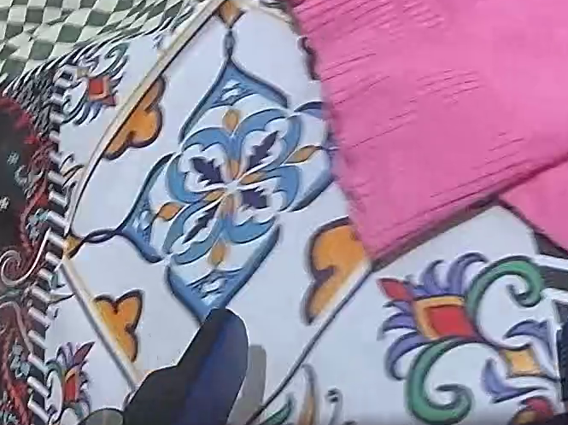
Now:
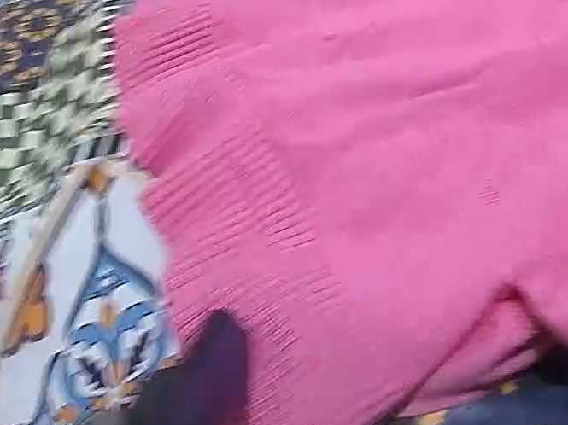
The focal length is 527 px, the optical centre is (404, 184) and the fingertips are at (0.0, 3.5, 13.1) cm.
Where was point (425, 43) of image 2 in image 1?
out of view
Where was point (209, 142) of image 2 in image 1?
out of view
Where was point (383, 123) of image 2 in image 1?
out of view
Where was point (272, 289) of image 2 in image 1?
[421, 86]
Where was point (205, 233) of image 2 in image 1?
[365, 38]
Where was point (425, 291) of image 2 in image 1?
[548, 99]
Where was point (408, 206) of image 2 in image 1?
[535, 40]
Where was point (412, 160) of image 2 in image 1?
[536, 11]
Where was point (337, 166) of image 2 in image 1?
[477, 6]
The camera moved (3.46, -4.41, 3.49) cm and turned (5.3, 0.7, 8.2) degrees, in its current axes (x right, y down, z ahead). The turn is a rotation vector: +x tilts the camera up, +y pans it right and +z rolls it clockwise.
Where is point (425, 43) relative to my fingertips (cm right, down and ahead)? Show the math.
Same point in image 1: out of view, so can't triangulate
Depth: about 18.1 cm
Right of the camera: about 0.7 cm
Down from the camera: about -5.0 cm
From the fingertips = (right, down, depth) - fingertips = (0.7, -5.0, 18.1) - (0.0, 3.5, 13.1) = (0.7, -8.5, 5.0) cm
Would closing now pinch that exact spot? no
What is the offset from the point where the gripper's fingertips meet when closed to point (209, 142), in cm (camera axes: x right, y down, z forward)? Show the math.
Same point in image 1: out of view, so can't triangulate
Depth: about 16.3 cm
Right of the camera: about -6.4 cm
Down from the camera: about -1.4 cm
From the fingertips = (right, down, depth) - fingertips = (-6.4, -1.4, 16.3) - (0.0, 3.5, 13.1) = (-6.4, -4.9, 3.2) cm
Would closing now pinch that exact spot? no
